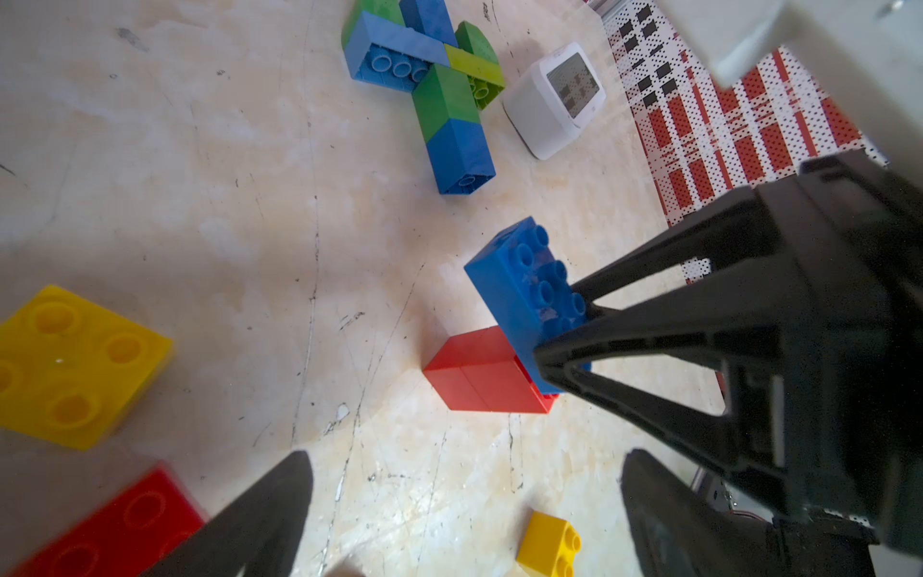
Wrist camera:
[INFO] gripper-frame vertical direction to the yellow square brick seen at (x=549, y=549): down
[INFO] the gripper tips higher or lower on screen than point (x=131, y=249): lower
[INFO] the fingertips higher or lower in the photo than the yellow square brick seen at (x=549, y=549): higher
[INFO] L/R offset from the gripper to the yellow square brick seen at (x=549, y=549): right 5.2 centimetres
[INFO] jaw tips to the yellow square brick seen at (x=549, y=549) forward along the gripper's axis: 4.9 centimetres
